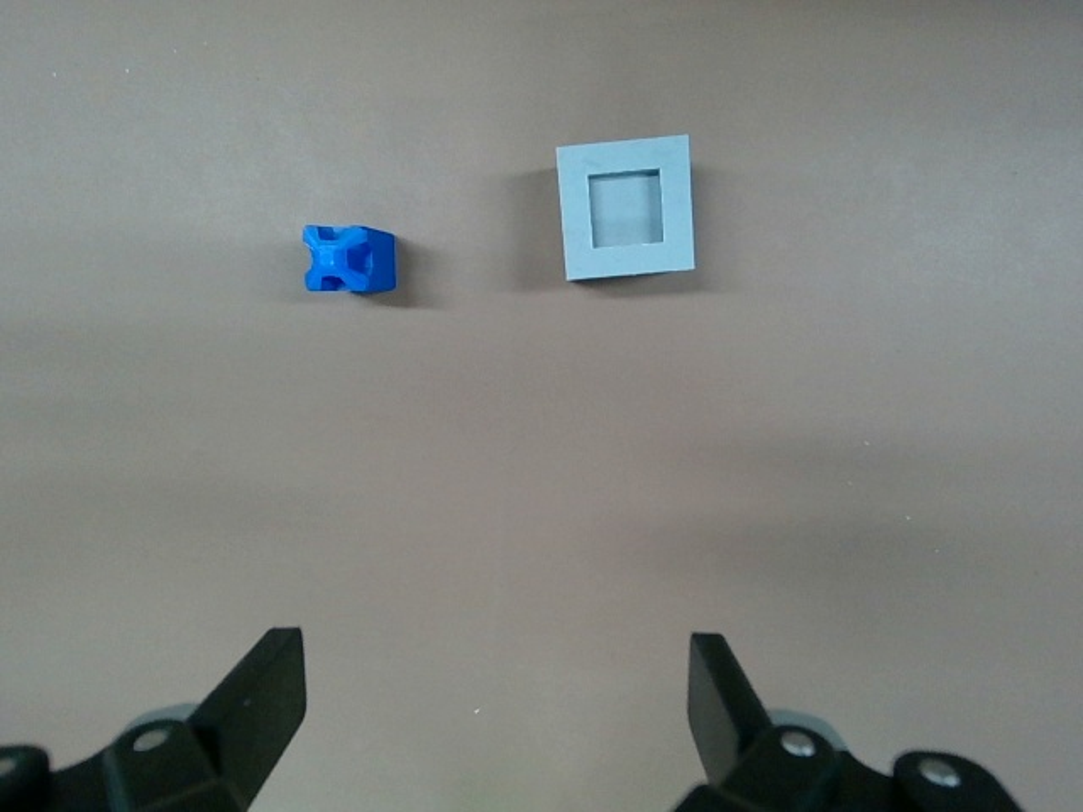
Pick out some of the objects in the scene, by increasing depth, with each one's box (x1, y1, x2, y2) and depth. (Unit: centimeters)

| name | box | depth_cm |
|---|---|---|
| blue plastic block | [557, 135, 695, 281] | 45.4 |
| blue plastic block | [303, 225, 396, 294] | 47.1 |

